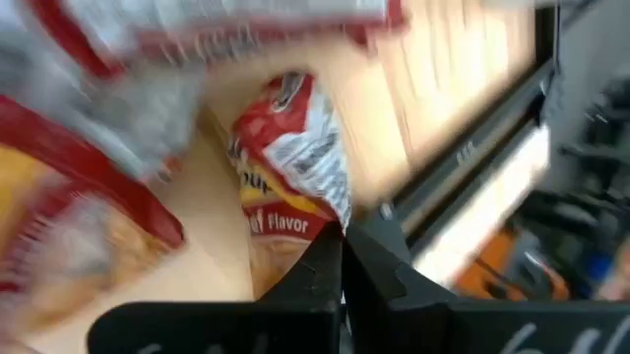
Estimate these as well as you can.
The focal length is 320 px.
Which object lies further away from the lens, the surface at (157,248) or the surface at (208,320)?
surface at (157,248)
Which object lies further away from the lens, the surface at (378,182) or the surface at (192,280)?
surface at (378,182)
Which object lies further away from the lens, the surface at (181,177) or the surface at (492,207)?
surface at (492,207)
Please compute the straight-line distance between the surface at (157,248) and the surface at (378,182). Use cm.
17.5
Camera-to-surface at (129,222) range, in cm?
15.8
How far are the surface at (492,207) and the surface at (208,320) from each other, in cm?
41.6
